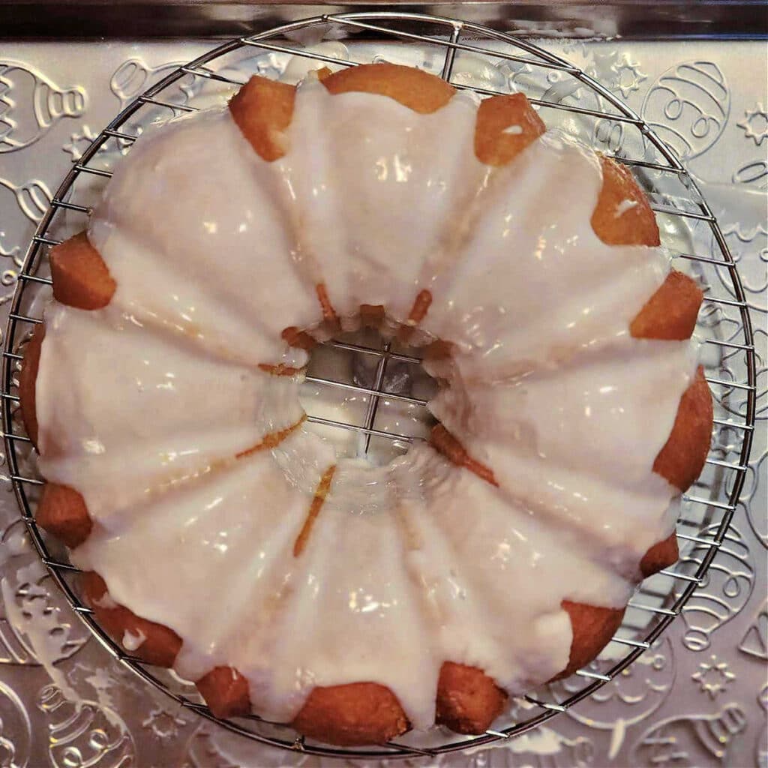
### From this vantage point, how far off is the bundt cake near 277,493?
The bundt cake near 277,493 sits about 41.7 centimetres away.

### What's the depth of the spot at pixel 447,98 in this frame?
40.5 centimetres or so.

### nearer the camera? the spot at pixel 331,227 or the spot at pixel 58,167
The spot at pixel 331,227, it seems.

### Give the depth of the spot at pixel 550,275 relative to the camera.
Around 39.3 centimetres.

